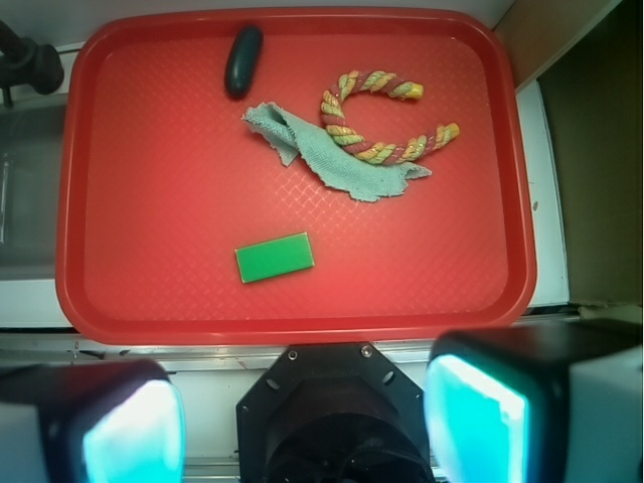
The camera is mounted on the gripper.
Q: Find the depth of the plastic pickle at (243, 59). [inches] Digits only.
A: 10.6
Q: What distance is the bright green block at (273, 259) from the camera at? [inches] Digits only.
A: 10.5
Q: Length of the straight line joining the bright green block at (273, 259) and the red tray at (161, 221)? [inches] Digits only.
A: 3.9
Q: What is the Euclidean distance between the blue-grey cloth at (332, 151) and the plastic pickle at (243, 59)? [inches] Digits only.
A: 4.3
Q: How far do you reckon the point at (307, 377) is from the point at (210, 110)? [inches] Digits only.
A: 9.3
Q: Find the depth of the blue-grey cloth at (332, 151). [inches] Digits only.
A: 10.4
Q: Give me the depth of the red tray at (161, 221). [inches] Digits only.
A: 10.8
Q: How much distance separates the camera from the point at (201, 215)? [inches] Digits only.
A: 10.8
